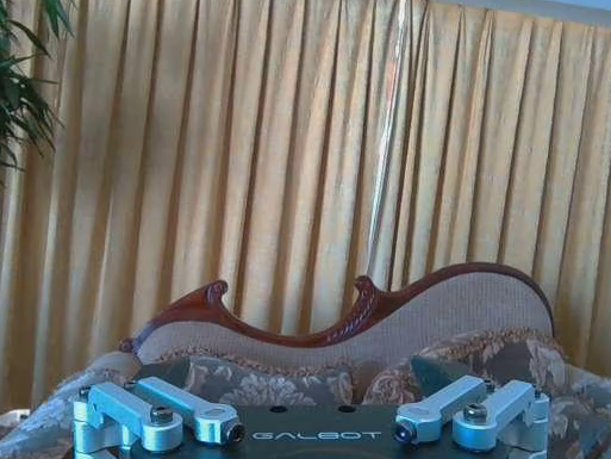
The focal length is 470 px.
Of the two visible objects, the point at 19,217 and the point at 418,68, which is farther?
the point at 418,68

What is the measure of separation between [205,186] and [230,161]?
0.17 m

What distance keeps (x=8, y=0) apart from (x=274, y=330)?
77.91 inches

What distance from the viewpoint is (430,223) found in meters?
2.48

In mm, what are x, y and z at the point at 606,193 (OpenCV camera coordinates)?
(1598, -186, 2590)

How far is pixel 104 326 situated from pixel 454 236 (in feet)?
6.02

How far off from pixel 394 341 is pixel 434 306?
20.9 centimetres

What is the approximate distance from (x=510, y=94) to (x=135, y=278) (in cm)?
213.8

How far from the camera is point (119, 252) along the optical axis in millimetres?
2241

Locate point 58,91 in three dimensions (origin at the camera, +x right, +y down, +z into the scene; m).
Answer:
(-1.174, -0.657, 2.194)

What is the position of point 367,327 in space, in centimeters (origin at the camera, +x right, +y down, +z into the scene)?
(24.1, 38.5, 184.1)

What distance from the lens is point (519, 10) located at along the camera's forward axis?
2503mm

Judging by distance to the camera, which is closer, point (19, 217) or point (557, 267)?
point (19, 217)

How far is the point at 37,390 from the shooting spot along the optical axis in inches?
84.42

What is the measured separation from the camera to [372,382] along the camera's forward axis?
5.300 ft

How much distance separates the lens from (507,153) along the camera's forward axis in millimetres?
2534

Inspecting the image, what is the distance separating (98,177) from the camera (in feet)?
7.29

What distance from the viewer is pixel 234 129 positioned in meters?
2.31

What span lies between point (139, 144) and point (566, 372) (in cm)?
202.5

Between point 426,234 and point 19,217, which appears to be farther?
point 426,234

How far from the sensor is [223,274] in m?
2.29
